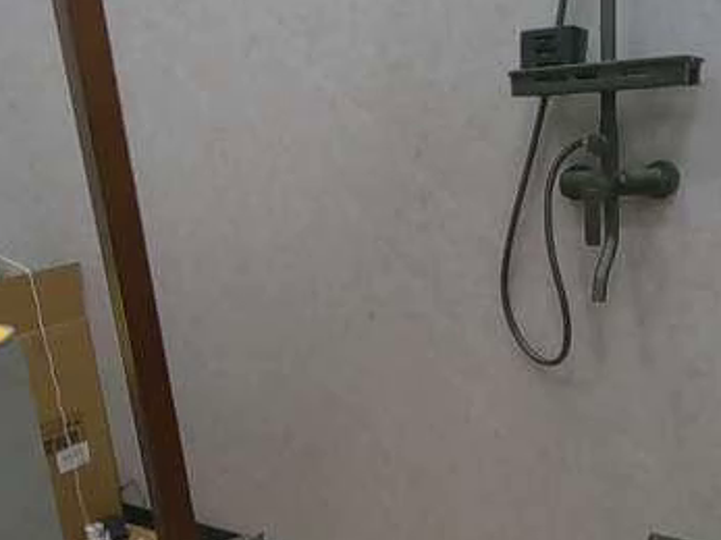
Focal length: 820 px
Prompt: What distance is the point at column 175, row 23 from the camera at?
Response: Roughly 188.6 cm.

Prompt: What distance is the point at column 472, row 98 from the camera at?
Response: Roughly 150.8 cm.

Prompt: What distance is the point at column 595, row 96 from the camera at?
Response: Roughly 137.0 cm.

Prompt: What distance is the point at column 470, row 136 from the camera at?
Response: Roughly 152.4 cm.

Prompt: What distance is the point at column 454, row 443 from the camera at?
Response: Roughly 167.8 cm.

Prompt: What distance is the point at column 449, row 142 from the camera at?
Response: Roughly 155.2 cm.

